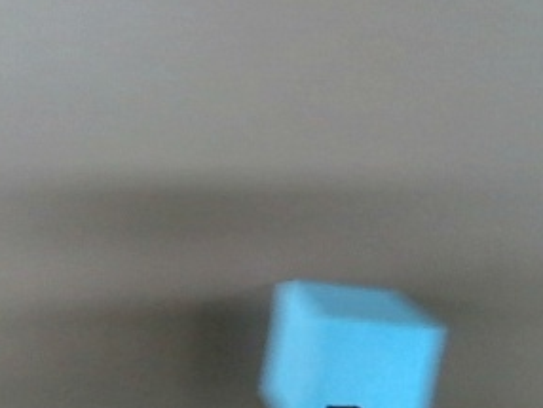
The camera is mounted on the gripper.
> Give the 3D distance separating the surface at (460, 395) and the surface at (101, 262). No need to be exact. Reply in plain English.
The distance of the surface at (460, 395) from the surface at (101, 262) is about 0.20 m.
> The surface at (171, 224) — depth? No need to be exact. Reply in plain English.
The depth of the surface at (171, 224) is 0.37 m.
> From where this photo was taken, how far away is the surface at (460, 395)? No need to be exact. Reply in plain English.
The surface at (460, 395) is at a depth of 0.42 m.
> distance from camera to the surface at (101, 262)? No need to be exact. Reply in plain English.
The camera's distance to the surface at (101, 262) comes out to 0.37 m.
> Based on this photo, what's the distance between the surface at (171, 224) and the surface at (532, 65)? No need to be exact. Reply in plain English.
The surface at (171, 224) and the surface at (532, 65) sit about 0.20 m from each other.
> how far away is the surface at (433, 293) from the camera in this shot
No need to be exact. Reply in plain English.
The surface at (433, 293) appears at a camera distance of 0.40 m.
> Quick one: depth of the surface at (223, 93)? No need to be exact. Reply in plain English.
From the viewpoint of this photo, the surface at (223, 93) is 0.36 m away.
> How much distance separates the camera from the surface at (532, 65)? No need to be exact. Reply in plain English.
Seen from the camera, the surface at (532, 65) lies at a depth of 0.39 m.
